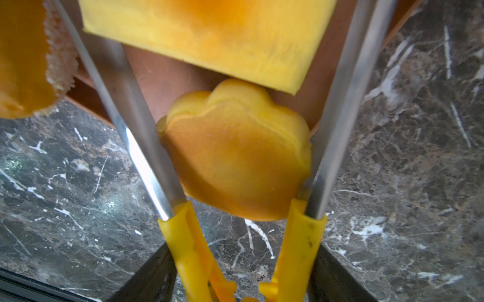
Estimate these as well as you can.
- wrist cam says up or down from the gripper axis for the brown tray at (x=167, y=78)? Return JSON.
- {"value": "up"}
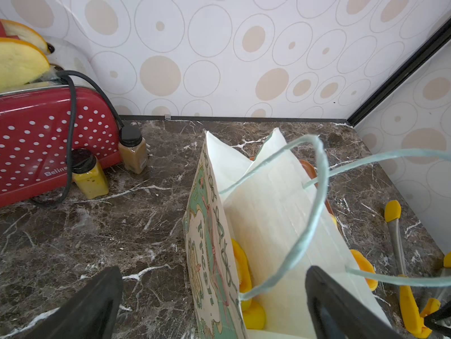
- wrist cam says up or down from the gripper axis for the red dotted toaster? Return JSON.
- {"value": "up"}
